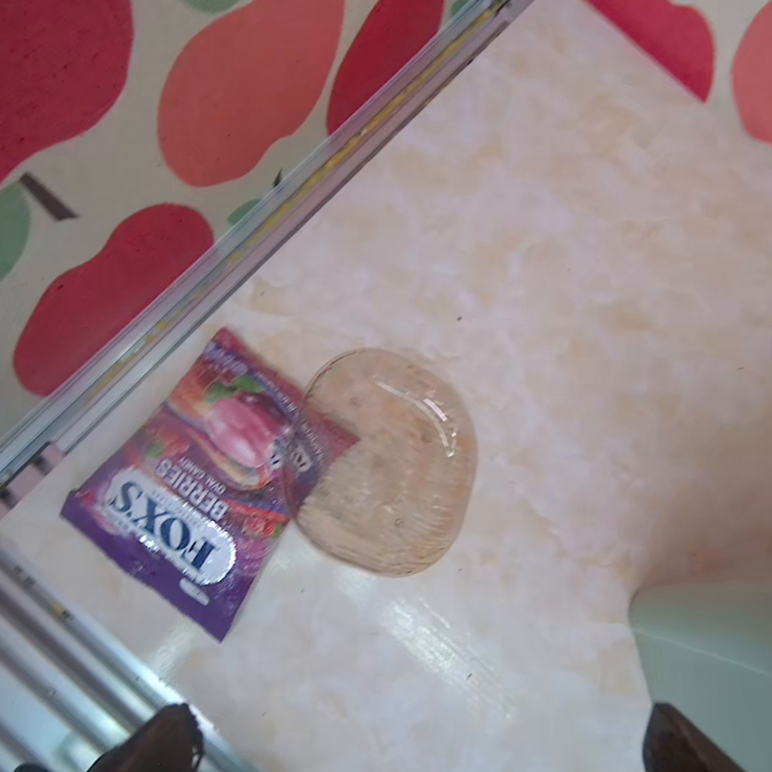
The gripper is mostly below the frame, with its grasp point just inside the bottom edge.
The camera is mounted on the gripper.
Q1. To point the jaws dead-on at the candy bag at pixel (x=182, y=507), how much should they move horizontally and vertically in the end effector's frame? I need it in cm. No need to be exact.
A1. left: 15 / down: 10

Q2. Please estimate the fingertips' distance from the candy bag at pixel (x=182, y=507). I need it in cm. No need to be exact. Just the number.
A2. 28

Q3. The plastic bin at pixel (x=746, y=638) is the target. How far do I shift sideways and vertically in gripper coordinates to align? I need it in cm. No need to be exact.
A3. right: 17 / down: 12

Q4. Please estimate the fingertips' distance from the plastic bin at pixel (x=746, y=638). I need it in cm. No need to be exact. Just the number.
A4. 25

